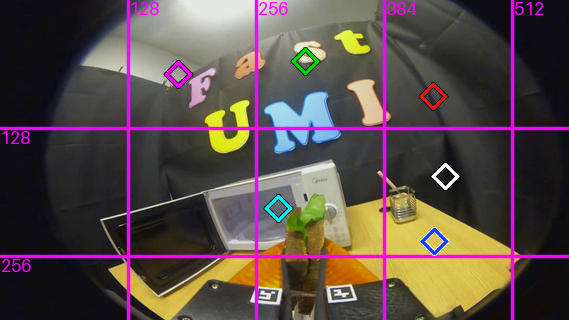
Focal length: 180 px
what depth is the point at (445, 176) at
547 mm

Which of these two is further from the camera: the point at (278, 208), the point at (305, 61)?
the point at (305, 61)

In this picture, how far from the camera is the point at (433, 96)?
552 mm

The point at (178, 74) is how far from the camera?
1680 mm

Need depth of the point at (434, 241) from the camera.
234 mm

